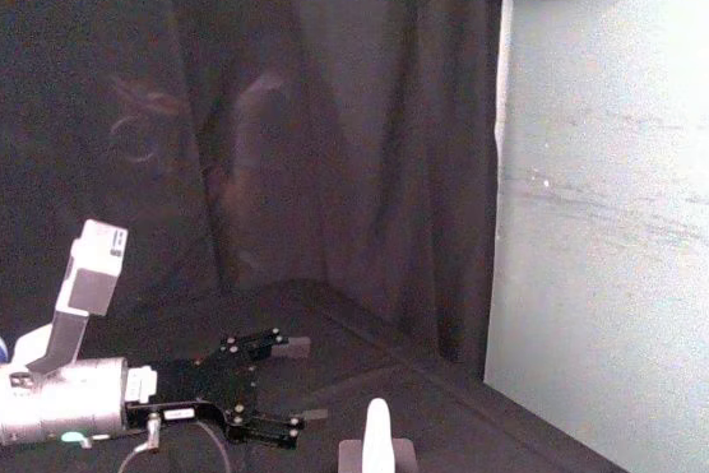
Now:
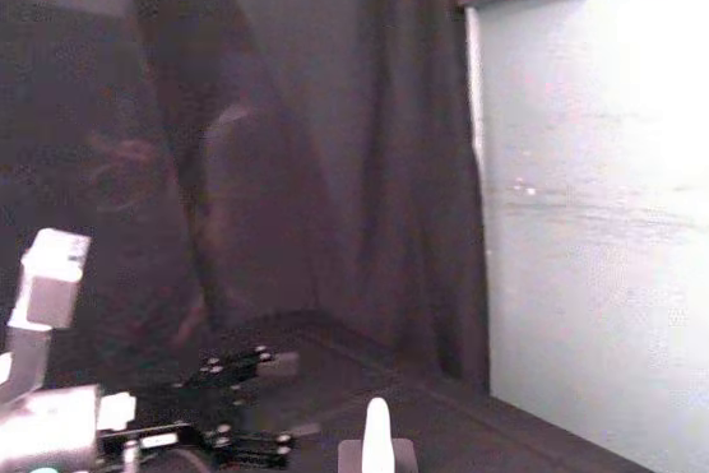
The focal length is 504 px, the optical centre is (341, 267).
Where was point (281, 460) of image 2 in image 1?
[290, 441]
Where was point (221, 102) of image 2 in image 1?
[246, 69]
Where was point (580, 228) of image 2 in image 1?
[591, 226]
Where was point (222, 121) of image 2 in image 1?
[246, 88]
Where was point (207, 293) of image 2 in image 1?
[219, 257]
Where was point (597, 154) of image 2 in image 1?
[617, 155]
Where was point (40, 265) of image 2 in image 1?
[86, 259]
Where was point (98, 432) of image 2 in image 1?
[125, 404]
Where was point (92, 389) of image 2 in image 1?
[119, 362]
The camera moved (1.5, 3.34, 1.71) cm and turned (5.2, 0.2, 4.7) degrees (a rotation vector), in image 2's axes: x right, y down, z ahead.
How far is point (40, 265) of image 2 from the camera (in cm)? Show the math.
In image 1: (86, 259)
Lens distortion: small
With the camera's turn undone = (86, 259) rotated by (-5.2, -0.2, -4.7) degrees = (85, 326)
Disparity in y = 326 - 265 = 61 px
Pixels from centre = 326 - 267 = 59 px
Depth = (focal length * move down - pixels from centre * move ahead) / disparity = (504 * 3.34 - 59 * 1.71) / 61 = (1683.36 - 100.89) / 61 = 1582.47 / 61 = 25.9 cm
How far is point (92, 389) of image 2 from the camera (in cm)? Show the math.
In image 1: (119, 362)
Lens distortion: small
With the camera's turn undone = (119, 362) rotated by (-5.2, -0.2, -4.7) degrees = (122, 429)
Disparity in y = 429 - 389 = 40 px
Pixels from centre = 429 - 267 = 162 px
Depth = (focal length * move down - pixels from centre * move ahead) / disparity = (504 * 3.34 - 162 * 1.71) / 40 = (1683.36 - 277.02) / 40 = 1406.34 / 40 = 35.2 cm
